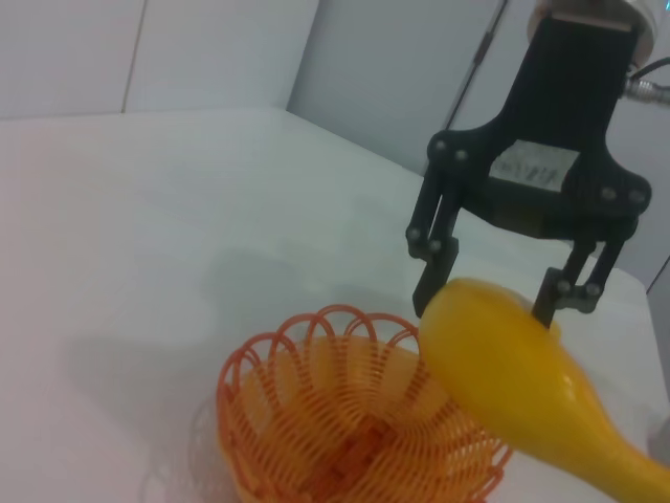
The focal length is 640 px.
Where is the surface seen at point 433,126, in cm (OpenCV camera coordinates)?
(16.6, -20.2, 100.5)

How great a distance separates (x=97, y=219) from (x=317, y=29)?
0.69 metres

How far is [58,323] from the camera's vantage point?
347 mm

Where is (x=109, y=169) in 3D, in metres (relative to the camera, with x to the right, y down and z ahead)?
(-0.192, -0.075, 0.563)

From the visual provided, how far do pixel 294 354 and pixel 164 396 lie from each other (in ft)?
0.23

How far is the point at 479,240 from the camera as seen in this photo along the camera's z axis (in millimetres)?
770

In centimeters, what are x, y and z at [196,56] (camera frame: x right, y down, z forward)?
(-16.4, -24.8, 80.0)

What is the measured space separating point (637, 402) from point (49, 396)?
1.525 ft

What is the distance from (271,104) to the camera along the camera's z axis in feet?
3.35

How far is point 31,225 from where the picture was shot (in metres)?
0.43

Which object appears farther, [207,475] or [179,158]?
[179,158]

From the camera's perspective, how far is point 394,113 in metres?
1.03

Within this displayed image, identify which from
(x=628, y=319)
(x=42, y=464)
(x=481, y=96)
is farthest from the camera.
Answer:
(x=481, y=96)

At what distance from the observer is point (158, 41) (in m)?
0.72

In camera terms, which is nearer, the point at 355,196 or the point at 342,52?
the point at 355,196

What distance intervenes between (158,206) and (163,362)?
211 millimetres

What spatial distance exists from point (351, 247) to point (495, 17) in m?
0.51

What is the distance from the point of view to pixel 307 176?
2.489ft

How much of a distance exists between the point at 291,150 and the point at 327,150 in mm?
83

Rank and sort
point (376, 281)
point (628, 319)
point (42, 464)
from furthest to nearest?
point (628, 319), point (376, 281), point (42, 464)

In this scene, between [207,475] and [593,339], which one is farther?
[593,339]

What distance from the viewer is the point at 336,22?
3.380 feet

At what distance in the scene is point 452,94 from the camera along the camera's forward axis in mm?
983
